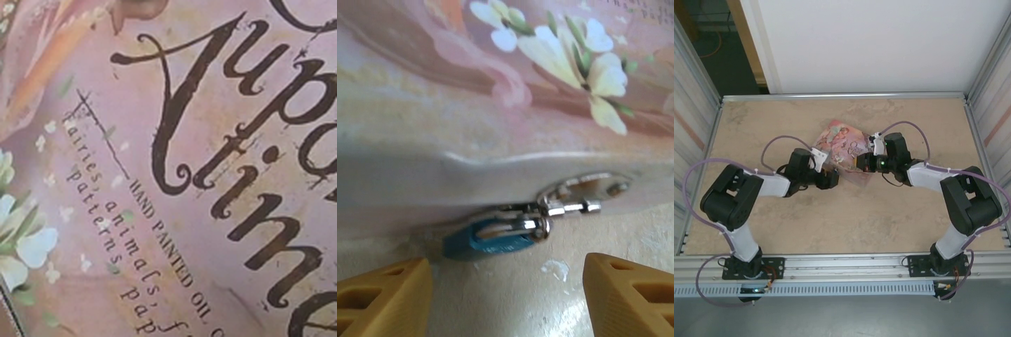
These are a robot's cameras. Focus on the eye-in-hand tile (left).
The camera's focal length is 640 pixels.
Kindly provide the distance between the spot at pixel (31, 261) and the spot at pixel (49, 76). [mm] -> Just about 46mm.
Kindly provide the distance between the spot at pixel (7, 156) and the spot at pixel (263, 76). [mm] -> Just about 64mm.
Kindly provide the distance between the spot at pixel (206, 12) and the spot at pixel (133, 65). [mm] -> Just about 19mm.
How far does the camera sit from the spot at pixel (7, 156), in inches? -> Depth: 5.9in.
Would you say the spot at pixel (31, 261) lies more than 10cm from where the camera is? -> Yes
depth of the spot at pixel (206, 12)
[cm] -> Around 13.6cm.
